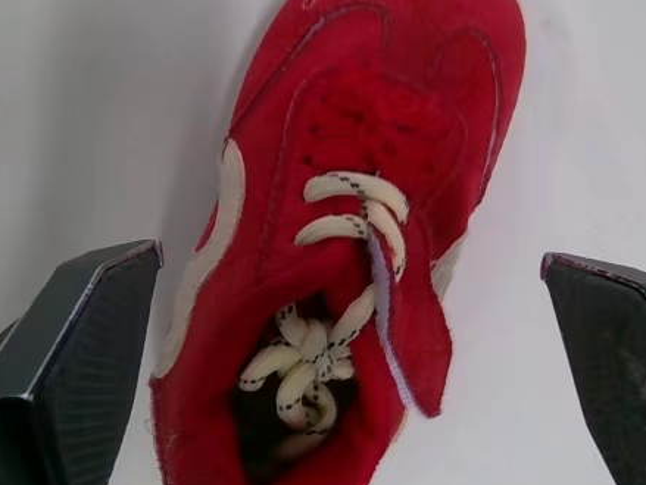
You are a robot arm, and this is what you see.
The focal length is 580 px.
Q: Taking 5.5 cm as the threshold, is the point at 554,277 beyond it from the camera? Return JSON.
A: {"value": true}
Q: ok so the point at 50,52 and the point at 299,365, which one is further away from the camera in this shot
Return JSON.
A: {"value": "point at 50,52"}
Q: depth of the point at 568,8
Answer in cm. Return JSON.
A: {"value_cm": 14.9}
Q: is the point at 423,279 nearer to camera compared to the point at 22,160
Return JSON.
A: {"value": true}
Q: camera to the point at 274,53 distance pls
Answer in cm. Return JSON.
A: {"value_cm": 12.7}
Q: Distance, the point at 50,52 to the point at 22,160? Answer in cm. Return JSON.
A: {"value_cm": 2.7}
